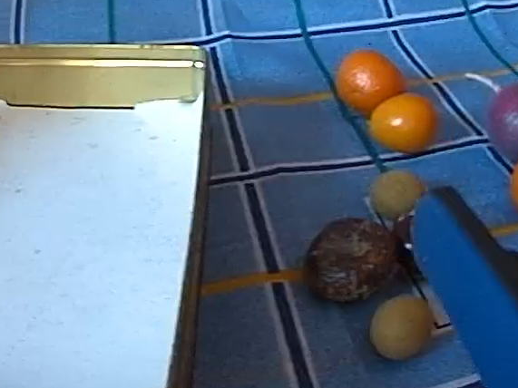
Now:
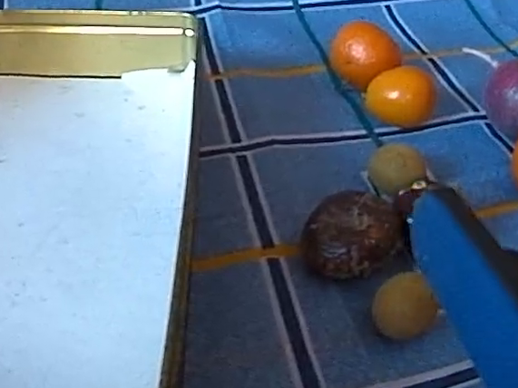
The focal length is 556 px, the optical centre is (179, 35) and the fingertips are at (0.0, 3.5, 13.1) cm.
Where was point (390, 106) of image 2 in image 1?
[393, 133]
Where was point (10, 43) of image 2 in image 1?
[26, 76]
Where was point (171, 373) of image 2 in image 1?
out of view
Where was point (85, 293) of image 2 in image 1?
[98, 315]
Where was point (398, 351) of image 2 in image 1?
[395, 369]
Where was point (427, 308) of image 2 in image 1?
[423, 329]
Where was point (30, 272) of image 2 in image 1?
[46, 297]
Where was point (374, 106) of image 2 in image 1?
[378, 133]
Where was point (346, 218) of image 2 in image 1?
[345, 245]
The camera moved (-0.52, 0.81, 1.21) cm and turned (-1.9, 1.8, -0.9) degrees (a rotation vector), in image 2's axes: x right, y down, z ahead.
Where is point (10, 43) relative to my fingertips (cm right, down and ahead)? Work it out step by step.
Same point in image 1: (26, 76)
Lens distortion: small
Corrected for the turn = (26, 76) rotated by (1.9, -1.8, 0.9) degrees = (7, 55)
Shift in y = 55 − 43 = 12 px
Pixels from centre = 55 − 35 = 20 px
Depth = (focal length × move down − pixels from centre × move ahead) / shift = (556 × 0.81 − 20 × 1.21) / 12 = (450.36 − 24.2) / 12 = 426.16 / 12 = 35.5 cm
Right of the camera ≈ -11.2 cm
Down from the camera ≈ 0.6 cm
From the fingertips = (right, down, depth) − fingertips = (-11.2, 0.6, 35.5) − (0.0, 3.5, 13.1) = (-11.2, -2.9, 22.4) cm
Between the fingers? no
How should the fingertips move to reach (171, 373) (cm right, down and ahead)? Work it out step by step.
Same point in image 1: out of view, so can't triangulate
Depth by eye ≈ 12.7 cm
Right of the camera ≈ -0.2 cm
Down from the camera ≈ 8.9 cm
From the fingertips = (right, down, depth) − fingertips = (-0.2, 8.9, 12.7) − (0.0, 3.5, 13.1) = (-0.2, 5.4, -0.4) cm
Between the fingers? no
